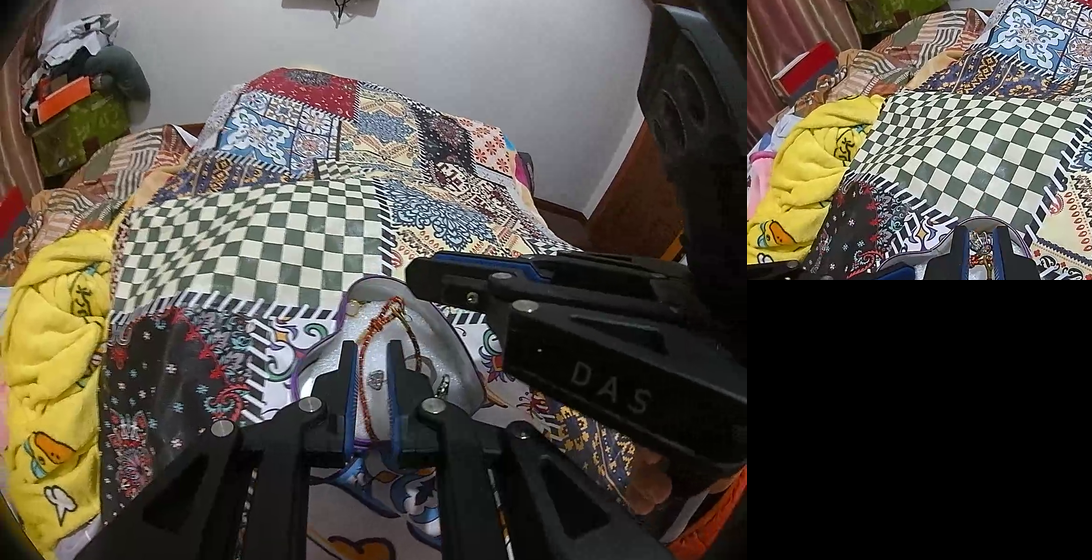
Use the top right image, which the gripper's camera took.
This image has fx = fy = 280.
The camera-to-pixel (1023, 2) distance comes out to 45.1 centimeters.
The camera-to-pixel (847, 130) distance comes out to 45.6 centimeters.
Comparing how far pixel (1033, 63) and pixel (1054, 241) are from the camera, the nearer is pixel (1054, 241).
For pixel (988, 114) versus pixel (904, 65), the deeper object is pixel (904, 65).
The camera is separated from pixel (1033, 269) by 8.0 centimeters.
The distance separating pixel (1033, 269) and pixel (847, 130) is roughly 41.2 centimeters.
